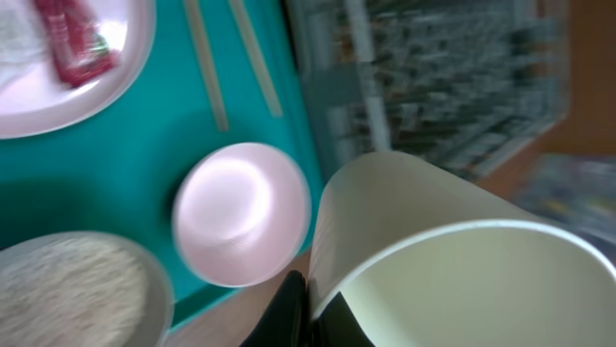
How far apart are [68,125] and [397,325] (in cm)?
23.1

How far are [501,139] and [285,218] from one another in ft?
1.230

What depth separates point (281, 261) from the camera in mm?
285

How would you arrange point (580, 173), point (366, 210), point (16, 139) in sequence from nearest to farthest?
1. point (366, 210)
2. point (16, 139)
3. point (580, 173)

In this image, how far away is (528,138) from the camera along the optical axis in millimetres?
461

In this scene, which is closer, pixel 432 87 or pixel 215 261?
pixel 215 261

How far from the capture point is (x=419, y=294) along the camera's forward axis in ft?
0.452

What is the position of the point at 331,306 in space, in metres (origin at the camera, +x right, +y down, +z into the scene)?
(0.005, 0.029, 0.069)

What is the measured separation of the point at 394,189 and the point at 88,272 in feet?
0.776

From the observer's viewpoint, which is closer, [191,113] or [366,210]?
[366,210]

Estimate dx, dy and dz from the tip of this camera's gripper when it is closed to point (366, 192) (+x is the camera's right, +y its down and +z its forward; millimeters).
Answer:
(19, -28, 4)

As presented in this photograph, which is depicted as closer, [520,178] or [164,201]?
[164,201]

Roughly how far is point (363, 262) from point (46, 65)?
24.7 cm

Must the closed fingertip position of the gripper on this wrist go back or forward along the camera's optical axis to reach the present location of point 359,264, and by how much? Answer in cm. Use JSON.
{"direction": "back", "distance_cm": 2.8}

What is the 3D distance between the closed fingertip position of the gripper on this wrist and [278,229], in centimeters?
20.4

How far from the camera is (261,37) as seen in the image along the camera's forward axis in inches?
11.86

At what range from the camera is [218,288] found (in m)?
0.290

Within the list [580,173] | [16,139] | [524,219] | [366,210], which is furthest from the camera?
[580,173]

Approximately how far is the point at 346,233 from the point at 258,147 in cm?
18.9

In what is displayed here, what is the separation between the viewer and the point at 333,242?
0.086 m

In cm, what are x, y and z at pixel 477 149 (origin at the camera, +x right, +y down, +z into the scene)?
(24.5, -3.6, 45.2)

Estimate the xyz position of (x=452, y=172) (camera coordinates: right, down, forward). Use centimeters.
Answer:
(18.3, -0.3, 39.8)

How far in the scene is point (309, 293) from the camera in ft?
0.262

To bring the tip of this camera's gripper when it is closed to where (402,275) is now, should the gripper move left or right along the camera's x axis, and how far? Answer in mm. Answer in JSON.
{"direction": "right", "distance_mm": 44}

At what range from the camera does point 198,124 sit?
0.900 ft

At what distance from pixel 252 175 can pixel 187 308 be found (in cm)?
13.0

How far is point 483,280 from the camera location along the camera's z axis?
0.124 metres
